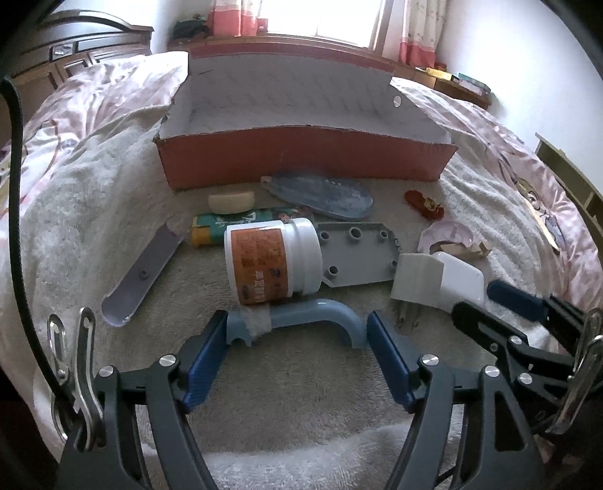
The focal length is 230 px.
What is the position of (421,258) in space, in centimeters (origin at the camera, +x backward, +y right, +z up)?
(-12.6, 7.2, -0.3)

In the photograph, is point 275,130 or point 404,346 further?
point 275,130

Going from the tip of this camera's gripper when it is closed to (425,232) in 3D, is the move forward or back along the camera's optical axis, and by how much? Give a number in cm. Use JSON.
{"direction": "forward", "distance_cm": 4.0}

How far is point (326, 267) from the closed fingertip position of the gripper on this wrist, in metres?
0.031

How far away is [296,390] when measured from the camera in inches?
4.02

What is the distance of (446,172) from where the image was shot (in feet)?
0.803

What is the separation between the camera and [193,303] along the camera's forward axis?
0.386ft

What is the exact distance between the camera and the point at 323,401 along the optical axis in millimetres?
101

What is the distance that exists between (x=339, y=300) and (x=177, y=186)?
5.56 inches

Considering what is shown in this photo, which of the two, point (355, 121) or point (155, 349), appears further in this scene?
point (355, 121)

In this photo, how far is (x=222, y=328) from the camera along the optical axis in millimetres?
97

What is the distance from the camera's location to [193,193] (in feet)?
0.522

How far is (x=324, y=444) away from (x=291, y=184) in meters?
0.166

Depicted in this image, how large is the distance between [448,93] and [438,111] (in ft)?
7.049

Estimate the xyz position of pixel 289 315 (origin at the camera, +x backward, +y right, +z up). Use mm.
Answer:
(-105, -6, -29)

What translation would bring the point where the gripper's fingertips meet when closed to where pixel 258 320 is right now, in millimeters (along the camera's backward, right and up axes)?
(30, -19, 4)

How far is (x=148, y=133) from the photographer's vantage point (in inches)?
8.13

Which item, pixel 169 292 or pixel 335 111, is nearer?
pixel 169 292

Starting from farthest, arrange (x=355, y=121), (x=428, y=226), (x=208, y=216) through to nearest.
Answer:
(x=355, y=121) > (x=428, y=226) > (x=208, y=216)

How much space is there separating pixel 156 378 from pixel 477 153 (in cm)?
52.6

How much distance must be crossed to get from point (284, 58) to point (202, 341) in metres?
0.294

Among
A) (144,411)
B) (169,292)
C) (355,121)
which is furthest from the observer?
(355,121)

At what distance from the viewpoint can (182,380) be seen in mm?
64

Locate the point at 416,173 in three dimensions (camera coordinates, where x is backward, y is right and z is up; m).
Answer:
(-0.200, 0.113, 0.079)

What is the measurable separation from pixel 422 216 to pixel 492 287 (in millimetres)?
89

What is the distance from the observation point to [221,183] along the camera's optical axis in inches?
6.37

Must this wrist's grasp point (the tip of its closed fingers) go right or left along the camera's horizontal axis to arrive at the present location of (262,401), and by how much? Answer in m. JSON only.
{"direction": "left", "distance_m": 0.019}
